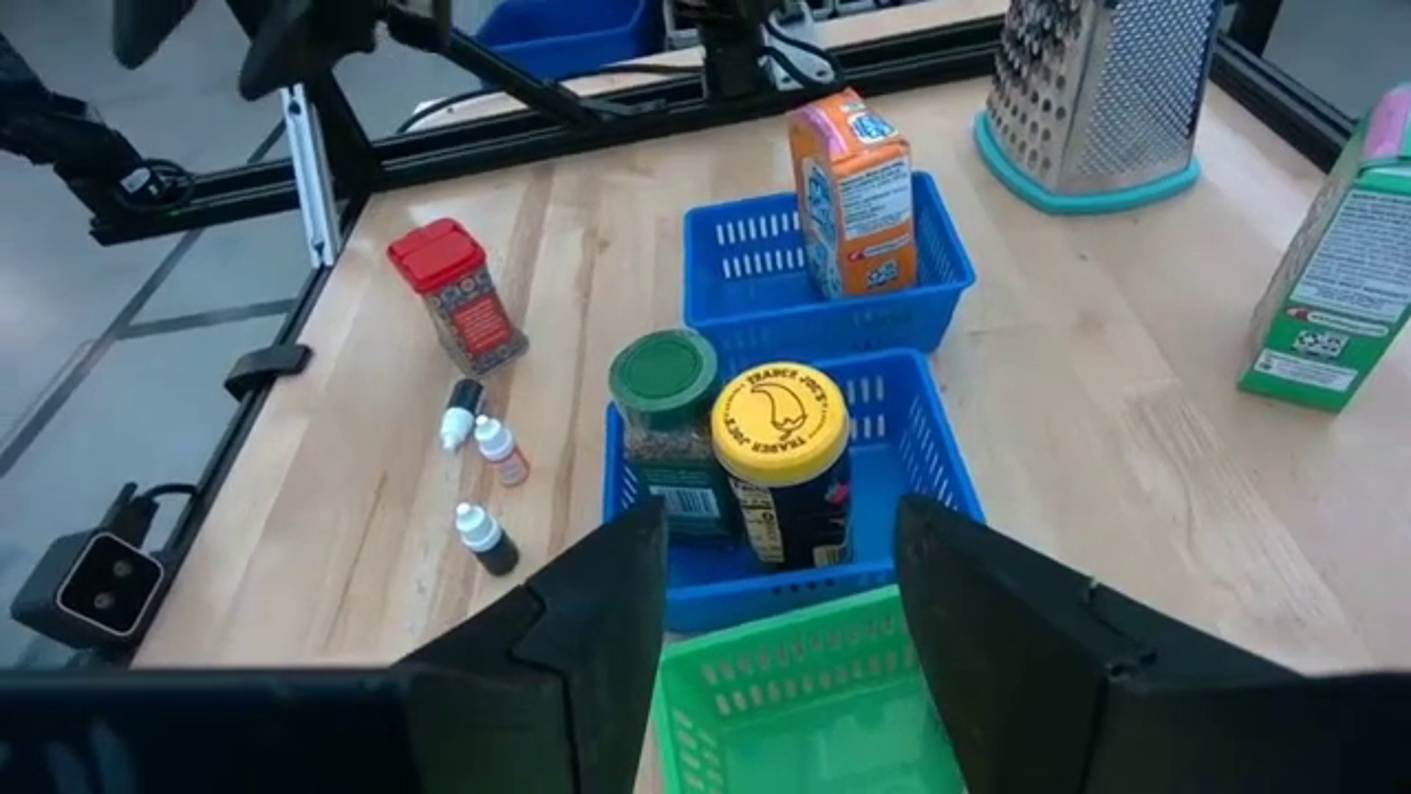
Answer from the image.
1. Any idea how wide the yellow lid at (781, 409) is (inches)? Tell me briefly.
A gripper closing on the yellow lid at (781, 409) needs an opening of about 1.9 inches.
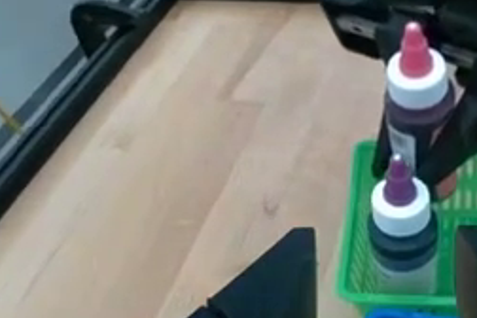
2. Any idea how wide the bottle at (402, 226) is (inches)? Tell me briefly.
A gripper closing on the bottle at (402, 226) needs an opening of about 1.2 inches.
